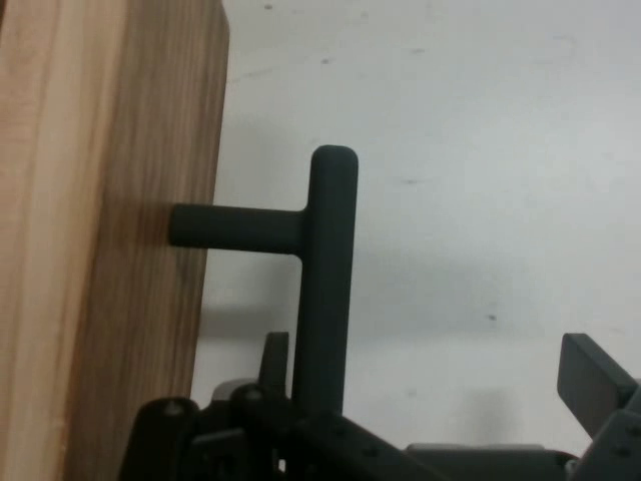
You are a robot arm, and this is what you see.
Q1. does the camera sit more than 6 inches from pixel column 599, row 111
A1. yes

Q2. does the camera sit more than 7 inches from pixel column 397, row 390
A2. yes

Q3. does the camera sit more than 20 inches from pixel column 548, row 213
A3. no

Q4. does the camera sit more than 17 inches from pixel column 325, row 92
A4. no

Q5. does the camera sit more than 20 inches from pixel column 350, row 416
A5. no

